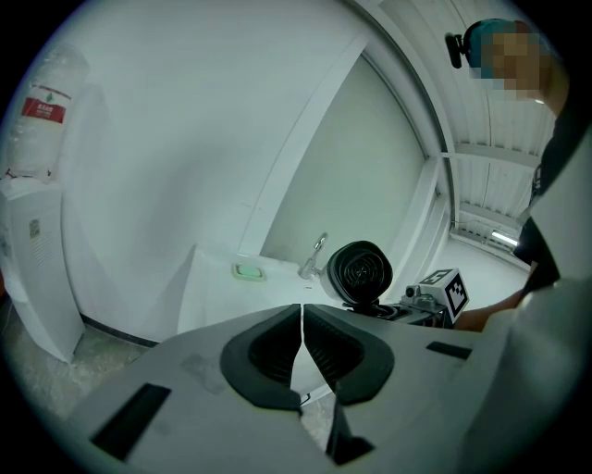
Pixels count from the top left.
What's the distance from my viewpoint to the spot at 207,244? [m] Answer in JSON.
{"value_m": 0.489}
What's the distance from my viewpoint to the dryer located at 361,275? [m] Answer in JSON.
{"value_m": 0.139}
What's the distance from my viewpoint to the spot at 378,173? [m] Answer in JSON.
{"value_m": 0.993}
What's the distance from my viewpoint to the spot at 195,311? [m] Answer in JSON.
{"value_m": 0.258}
